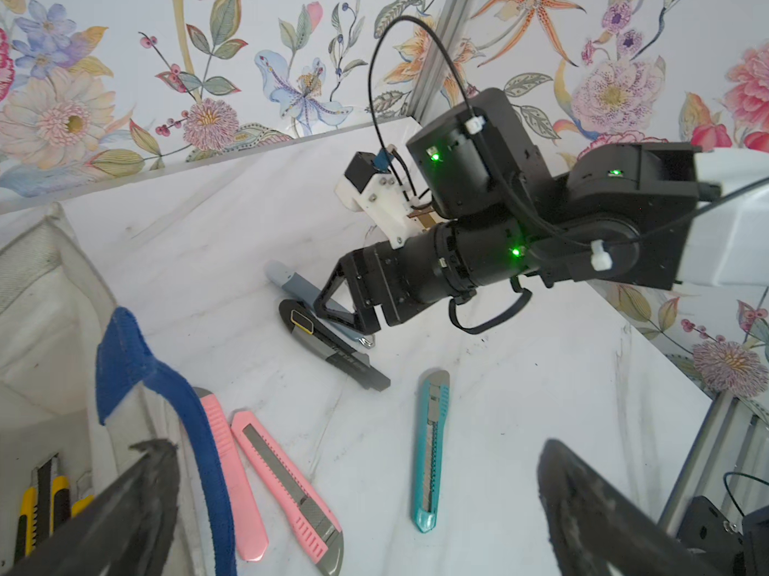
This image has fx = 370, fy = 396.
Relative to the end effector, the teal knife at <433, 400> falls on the right.
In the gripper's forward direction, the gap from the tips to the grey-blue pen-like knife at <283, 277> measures 35 cm.
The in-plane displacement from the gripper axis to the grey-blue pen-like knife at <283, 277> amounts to 10 cm to the left and 15 cm down.
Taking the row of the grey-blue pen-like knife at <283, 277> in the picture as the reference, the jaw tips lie below it.
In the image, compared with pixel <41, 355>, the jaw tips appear lower.
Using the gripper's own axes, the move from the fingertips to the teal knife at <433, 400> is 8 cm to the right, 25 cm down and 25 cm forward.
